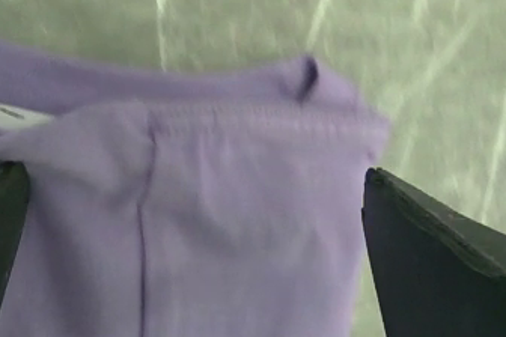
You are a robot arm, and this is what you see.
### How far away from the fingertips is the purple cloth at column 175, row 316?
Roughly 5.3 centimeters

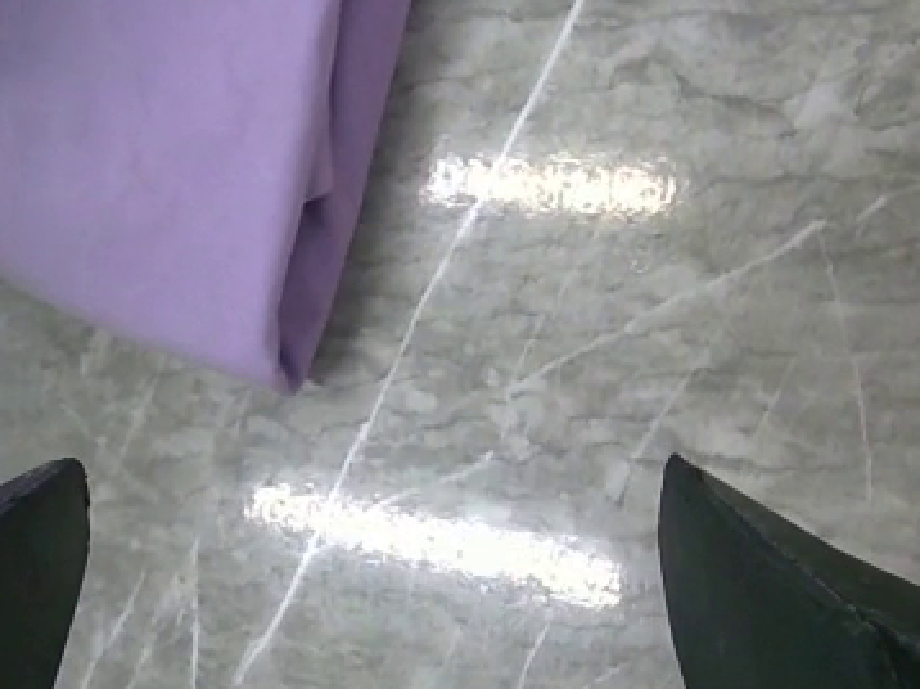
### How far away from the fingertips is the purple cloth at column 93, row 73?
Roughly 22.3 centimeters

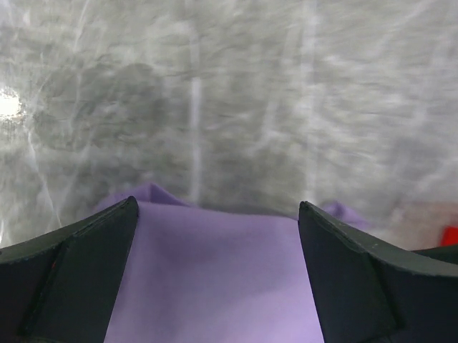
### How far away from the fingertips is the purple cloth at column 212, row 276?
Roughly 5.9 centimeters

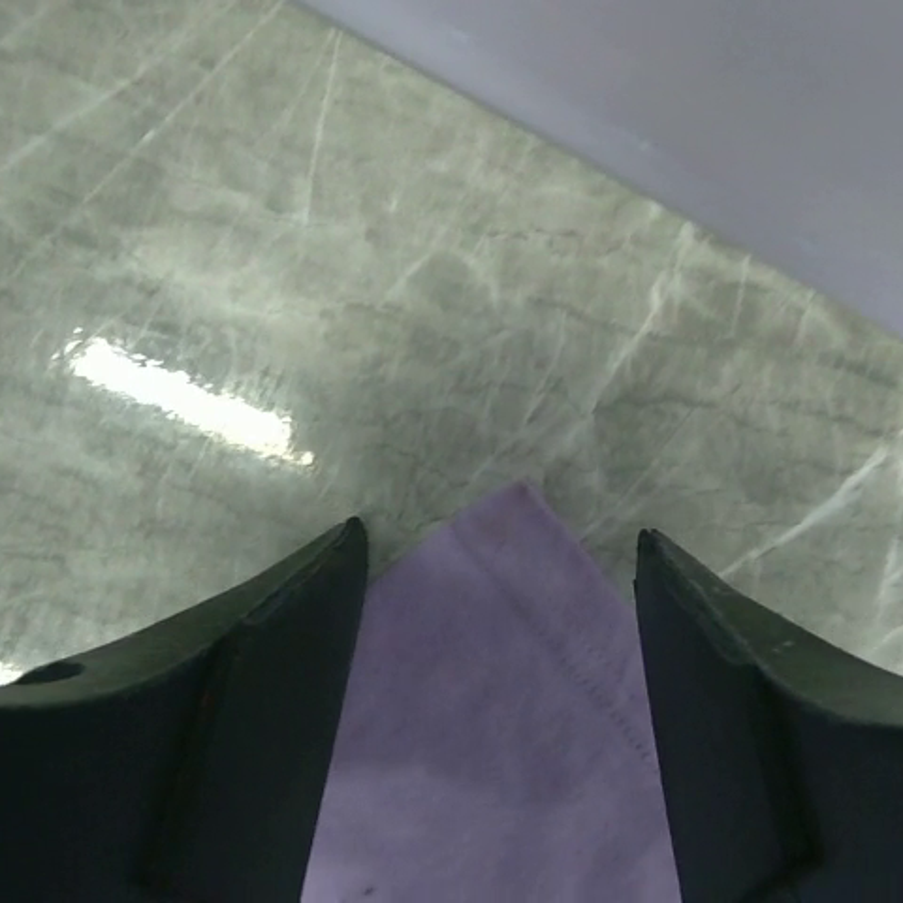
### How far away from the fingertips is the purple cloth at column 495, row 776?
Roughly 5.5 centimeters

